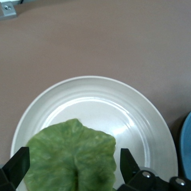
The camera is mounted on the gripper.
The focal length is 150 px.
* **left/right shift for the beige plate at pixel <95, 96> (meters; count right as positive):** +0.03
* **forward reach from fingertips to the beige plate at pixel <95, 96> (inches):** 3
